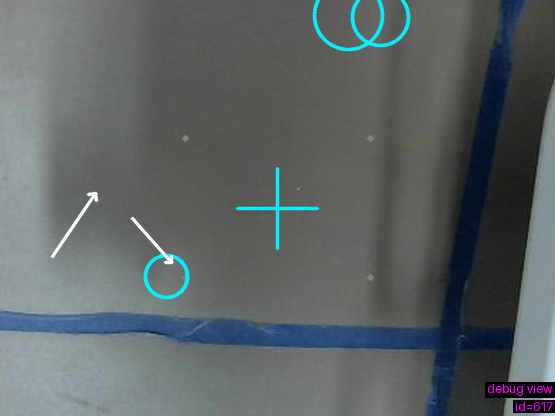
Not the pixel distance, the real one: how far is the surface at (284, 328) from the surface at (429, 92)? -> 4.4 inches.
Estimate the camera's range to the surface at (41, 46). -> 9.0 inches.
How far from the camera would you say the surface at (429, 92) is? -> 10.4 inches.
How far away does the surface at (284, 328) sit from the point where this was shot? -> 10.7 inches.
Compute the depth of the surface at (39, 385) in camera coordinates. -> 10.1 inches.
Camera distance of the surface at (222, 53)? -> 9.6 inches.
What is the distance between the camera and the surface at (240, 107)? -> 9.8 inches.
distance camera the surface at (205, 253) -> 10.2 inches.
